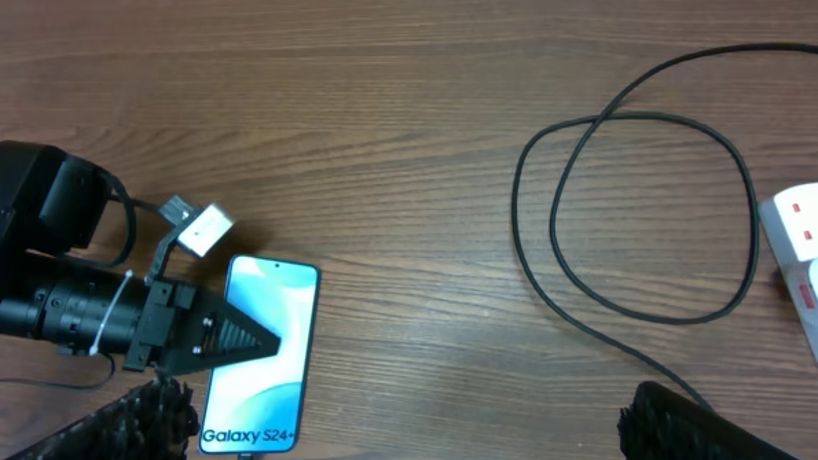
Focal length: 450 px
### Are the gripper fingertips closer than 0.24 m to the phone?
no

### What is the projected distance from the fingertips to the adapter at (811, 213) along the approach direction? (Unit: meters)
0.246 m

### left or right of the gripper, the adapter at (811, 213)?
right

